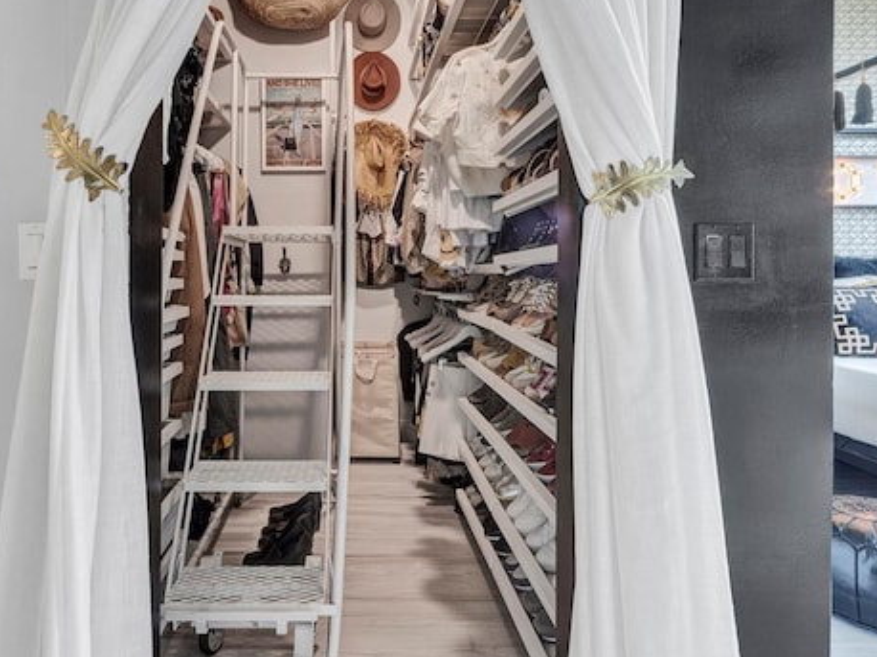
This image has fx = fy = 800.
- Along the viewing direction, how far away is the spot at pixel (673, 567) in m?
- The camera is 1.36m from the spot at pixel (673, 567).
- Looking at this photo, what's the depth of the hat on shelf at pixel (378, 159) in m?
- Close to 3.98m.
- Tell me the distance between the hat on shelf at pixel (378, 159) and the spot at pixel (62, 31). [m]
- Best guess: 2.42m.
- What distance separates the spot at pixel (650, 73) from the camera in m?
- It's about 1.47m away.
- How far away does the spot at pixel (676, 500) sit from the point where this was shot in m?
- It's 1.37m away.
